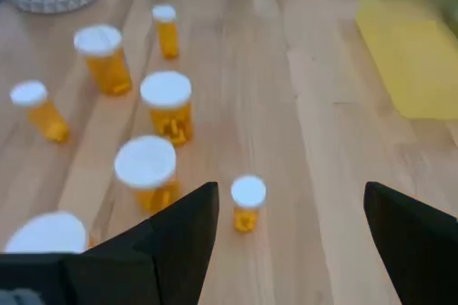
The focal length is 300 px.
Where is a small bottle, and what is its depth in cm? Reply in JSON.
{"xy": [29, 95], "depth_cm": 25.4}
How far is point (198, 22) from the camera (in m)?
0.45
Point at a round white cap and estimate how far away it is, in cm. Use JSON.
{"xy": [145, 163], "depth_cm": 21.9}
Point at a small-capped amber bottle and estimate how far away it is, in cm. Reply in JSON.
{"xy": [163, 10], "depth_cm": 35.0}
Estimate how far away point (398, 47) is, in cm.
36.1
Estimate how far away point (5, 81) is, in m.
0.34
